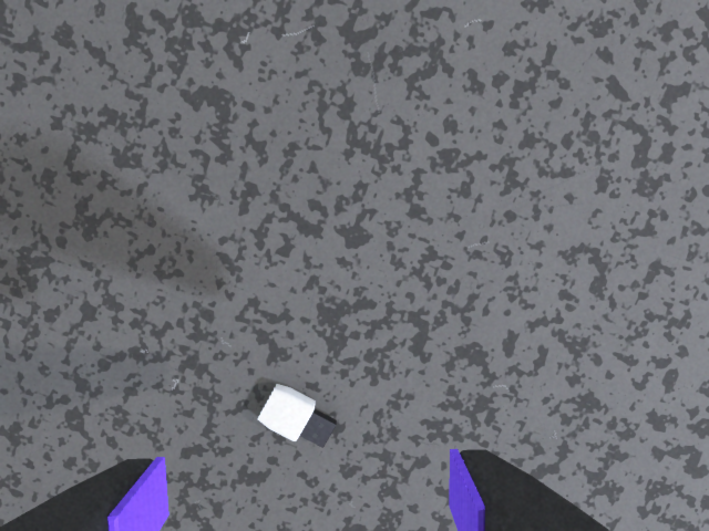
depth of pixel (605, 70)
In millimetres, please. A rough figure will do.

169

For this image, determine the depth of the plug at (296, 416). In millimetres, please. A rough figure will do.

174

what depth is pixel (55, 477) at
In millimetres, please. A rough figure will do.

187

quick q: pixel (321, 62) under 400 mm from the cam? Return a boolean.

true

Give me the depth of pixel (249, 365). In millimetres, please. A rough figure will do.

182

